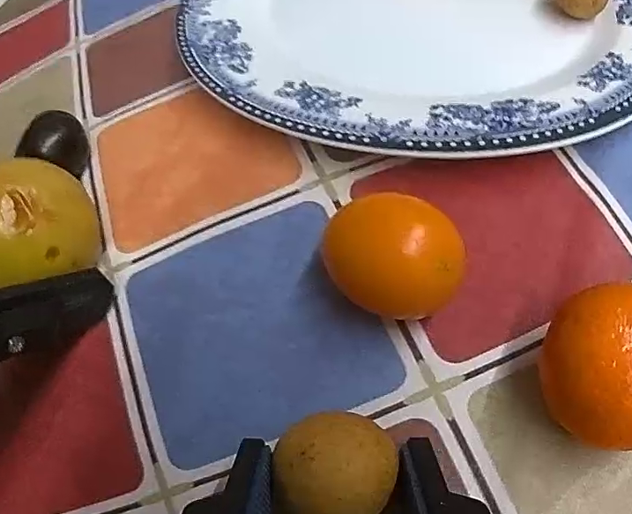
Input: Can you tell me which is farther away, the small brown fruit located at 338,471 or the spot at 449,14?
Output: the spot at 449,14
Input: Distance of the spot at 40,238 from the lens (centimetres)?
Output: It's 13.7 centimetres away.
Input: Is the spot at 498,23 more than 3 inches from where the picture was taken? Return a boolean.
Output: True
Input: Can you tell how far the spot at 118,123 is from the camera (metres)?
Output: 0.208 metres.
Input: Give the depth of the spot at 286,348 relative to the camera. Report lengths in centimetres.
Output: About 14.7 centimetres from the camera.
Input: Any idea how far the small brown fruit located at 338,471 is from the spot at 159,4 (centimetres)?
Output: About 24.7 centimetres apart.
